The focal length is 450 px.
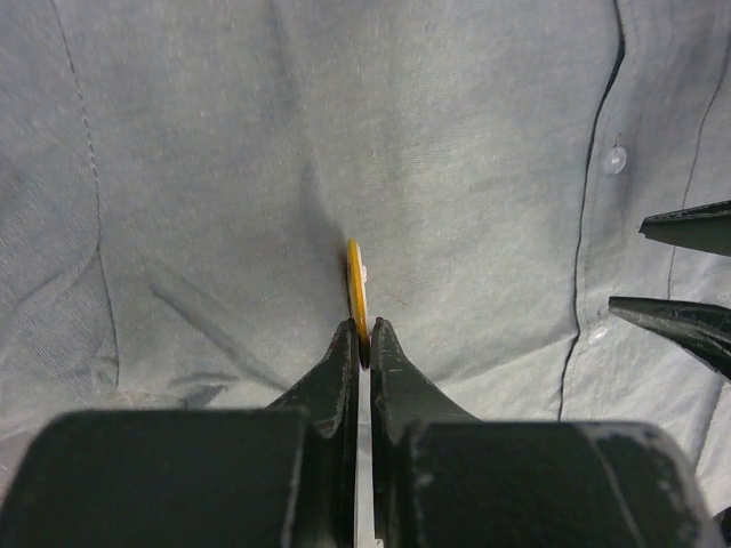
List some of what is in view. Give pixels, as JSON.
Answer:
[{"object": "brooch", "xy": [355, 284]}]

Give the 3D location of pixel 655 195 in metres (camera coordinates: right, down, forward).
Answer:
(0.135, -0.038, 0.212)

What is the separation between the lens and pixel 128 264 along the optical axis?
13.9cm

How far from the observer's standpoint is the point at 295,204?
0.151 metres

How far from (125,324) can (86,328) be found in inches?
0.44

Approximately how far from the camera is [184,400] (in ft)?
0.539

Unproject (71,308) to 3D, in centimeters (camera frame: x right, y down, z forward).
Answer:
(-9.3, 1.0, 13.8)

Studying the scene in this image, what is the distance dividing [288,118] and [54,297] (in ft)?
0.295

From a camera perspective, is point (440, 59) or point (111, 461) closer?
point (111, 461)

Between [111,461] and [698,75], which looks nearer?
[111,461]

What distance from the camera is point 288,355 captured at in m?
0.172

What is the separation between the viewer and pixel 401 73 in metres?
0.146

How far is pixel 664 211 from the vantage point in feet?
0.718

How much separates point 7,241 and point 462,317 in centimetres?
16.3

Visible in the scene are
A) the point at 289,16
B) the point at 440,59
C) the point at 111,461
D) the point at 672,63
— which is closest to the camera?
the point at 111,461

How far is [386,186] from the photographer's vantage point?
0.525 ft

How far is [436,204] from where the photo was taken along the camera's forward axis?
17.1 centimetres

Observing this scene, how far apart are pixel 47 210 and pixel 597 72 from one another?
195 millimetres
